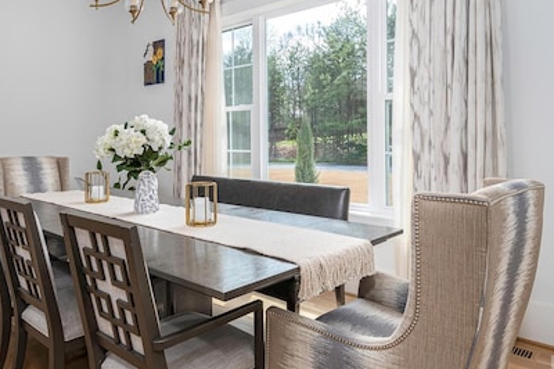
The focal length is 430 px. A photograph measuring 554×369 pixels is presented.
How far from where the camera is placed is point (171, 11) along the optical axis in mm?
2498

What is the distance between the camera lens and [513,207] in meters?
1.11

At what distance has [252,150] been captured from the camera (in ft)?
13.5

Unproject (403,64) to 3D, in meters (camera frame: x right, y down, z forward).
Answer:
(0.86, -0.82, 2.91)

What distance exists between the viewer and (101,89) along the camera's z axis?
5205 mm

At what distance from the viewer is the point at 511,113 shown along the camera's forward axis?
261 cm

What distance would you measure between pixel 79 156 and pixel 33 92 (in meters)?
0.90

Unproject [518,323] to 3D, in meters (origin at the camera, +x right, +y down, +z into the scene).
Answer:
(0.72, 0.41, 1.38)

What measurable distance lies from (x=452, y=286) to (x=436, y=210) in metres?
0.18

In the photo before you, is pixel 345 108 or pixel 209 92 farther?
pixel 209 92

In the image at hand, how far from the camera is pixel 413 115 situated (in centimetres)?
285

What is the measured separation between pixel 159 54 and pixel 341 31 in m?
2.27

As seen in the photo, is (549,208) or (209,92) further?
(209,92)

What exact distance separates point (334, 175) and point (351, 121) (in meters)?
0.47

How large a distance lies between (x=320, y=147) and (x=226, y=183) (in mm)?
890

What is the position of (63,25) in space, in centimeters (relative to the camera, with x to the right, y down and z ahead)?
(-251, -186, 473)

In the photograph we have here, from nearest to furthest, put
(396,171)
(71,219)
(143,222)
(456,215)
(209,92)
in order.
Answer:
(456,215) → (71,219) → (143,222) → (396,171) → (209,92)

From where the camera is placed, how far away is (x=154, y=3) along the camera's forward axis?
4689 mm

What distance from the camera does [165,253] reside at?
5.53 ft

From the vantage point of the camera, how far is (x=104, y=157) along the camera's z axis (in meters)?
2.34

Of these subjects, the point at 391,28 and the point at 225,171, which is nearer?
the point at 391,28

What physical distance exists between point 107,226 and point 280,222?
1.13 metres

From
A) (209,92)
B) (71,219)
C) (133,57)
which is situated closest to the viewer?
(71,219)
